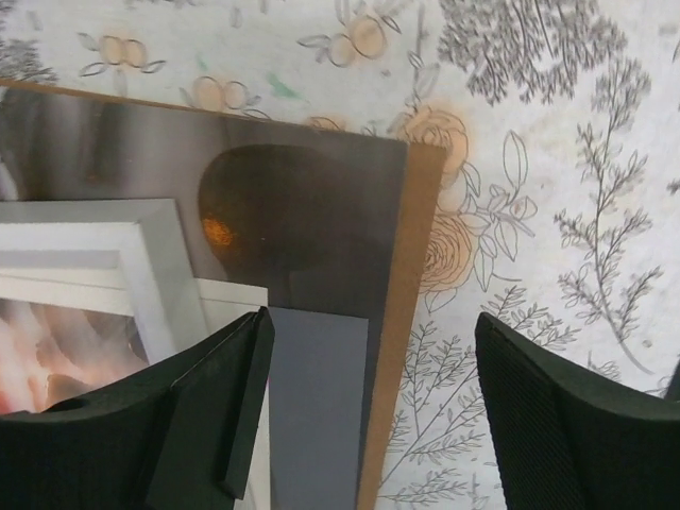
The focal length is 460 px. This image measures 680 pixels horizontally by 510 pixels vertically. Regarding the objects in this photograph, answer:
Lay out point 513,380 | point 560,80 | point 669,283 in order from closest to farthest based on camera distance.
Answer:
point 513,380, point 560,80, point 669,283

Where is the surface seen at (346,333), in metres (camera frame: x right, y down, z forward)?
(0.004, 0.034, 0.201)

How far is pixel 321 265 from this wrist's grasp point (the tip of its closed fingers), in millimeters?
48

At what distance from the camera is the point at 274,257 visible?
0.19 meters

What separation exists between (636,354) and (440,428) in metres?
0.10

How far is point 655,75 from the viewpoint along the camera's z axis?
0.461 feet

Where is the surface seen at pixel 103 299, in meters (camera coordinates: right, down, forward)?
(-0.107, 0.020, 0.217)

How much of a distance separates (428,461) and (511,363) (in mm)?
152

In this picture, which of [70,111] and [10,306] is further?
[10,306]

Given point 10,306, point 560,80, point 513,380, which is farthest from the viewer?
point 10,306

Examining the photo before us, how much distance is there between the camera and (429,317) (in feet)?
0.64

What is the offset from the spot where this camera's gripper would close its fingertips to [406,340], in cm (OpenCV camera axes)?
(1.9, 1.7, 5.0)

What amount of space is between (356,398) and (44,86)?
0.595ft

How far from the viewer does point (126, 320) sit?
0.22 m

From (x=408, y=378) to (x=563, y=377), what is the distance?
0.13m

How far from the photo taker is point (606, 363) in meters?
0.19

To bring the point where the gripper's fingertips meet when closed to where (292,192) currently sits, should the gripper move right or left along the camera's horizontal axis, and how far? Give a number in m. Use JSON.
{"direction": "left", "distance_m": 0.028}

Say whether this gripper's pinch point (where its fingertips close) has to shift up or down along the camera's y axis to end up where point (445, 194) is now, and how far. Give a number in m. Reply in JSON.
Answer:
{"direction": "up", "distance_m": 0.043}

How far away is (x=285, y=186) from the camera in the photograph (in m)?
0.18

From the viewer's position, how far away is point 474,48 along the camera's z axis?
14.8 centimetres

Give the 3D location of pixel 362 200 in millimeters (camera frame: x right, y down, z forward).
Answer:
(9, -21, 175)

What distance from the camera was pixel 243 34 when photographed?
0.16 meters

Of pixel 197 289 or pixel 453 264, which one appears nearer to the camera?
pixel 453 264

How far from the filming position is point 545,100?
15.0 cm

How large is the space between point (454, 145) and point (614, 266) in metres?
0.08

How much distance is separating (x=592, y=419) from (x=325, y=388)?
0.17 m

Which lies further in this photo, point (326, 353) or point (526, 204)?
point (326, 353)
